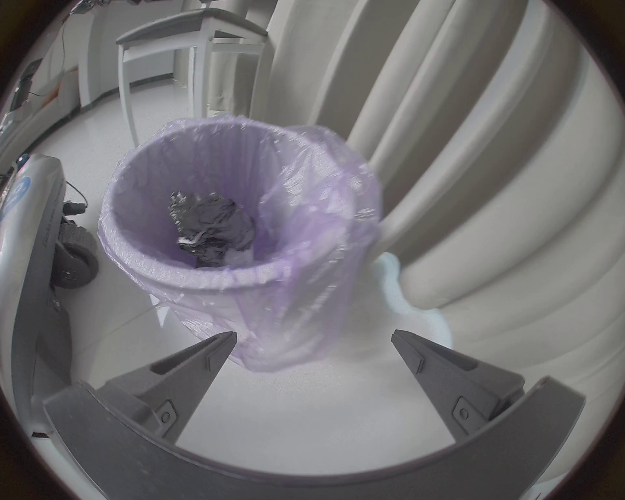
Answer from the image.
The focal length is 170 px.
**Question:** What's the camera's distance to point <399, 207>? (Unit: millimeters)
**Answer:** 258 mm

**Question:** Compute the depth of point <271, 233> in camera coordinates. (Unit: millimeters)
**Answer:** 258 mm

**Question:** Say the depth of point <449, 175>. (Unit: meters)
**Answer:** 0.17 m

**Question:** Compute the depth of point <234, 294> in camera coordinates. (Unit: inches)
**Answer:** 3 in

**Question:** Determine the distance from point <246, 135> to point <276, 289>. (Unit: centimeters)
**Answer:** 21 cm

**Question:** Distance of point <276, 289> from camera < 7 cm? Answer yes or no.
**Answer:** no

